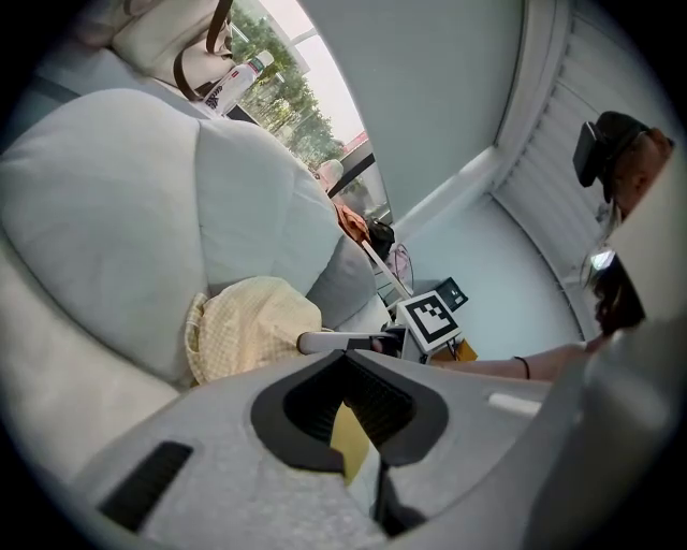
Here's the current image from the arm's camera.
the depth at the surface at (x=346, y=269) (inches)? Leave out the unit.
20.1
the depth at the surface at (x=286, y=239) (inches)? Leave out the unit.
14.0
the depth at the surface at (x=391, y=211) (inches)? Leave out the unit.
54.5
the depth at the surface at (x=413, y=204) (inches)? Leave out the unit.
60.3
